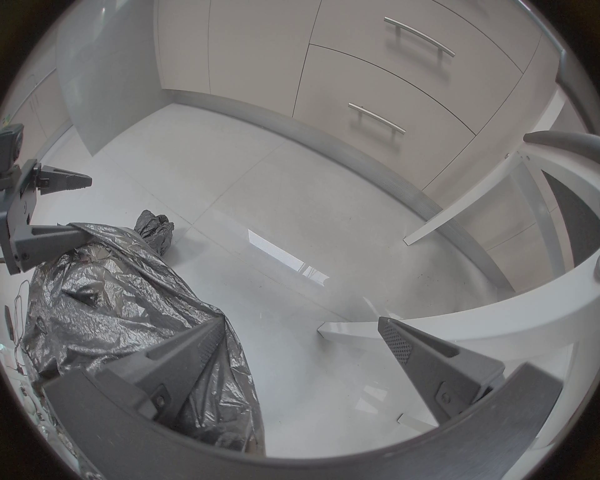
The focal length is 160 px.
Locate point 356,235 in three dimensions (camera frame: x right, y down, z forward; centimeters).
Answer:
(15.1, -1.0, 41.8)

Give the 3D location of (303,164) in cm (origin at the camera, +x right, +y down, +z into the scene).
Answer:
(1.4, -24.5, 50.0)

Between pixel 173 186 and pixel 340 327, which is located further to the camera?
pixel 173 186

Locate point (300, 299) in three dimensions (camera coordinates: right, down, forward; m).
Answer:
(0.002, 0.122, 0.320)

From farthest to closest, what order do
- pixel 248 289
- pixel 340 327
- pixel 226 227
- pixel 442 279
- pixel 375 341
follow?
1. pixel 442 279
2. pixel 226 227
3. pixel 248 289
4. pixel 340 327
5. pixel 375 341

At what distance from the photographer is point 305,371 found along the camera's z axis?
0.848ft

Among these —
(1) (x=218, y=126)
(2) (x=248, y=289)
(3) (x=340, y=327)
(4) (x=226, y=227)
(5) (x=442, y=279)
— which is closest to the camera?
(3) (x=340, y=327)

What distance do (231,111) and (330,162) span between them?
480 mm

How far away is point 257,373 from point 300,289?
18.6cm

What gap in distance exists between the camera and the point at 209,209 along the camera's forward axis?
361 mm

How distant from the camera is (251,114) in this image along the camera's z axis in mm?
522

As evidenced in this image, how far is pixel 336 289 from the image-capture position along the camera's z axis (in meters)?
0.34

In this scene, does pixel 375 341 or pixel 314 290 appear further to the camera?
pixel 314 290

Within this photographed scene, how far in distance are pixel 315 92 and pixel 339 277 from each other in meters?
0.48

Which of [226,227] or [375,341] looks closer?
[375,341]

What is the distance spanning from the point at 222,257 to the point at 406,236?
0.53 m

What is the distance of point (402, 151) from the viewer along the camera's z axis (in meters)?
0.35

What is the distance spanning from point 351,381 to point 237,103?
93.7 centimetres

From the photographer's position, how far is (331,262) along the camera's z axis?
37.0 cm

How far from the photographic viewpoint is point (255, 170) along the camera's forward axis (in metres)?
0.45

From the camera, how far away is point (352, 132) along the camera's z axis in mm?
388

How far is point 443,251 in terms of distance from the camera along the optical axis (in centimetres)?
48.1
